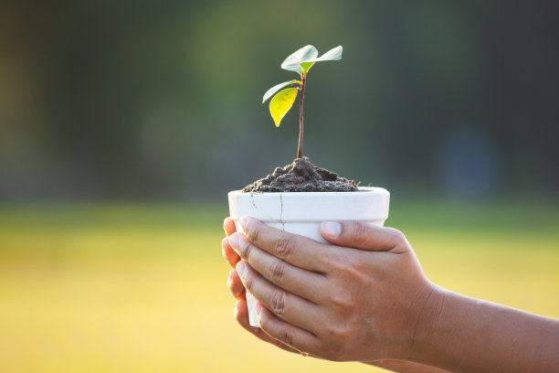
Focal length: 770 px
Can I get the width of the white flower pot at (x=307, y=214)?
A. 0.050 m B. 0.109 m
B
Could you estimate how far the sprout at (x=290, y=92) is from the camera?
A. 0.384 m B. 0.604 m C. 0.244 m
B
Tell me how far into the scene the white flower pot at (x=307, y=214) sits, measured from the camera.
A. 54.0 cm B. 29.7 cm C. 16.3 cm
A
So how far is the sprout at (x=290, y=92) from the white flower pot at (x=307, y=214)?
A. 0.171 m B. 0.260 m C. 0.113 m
C
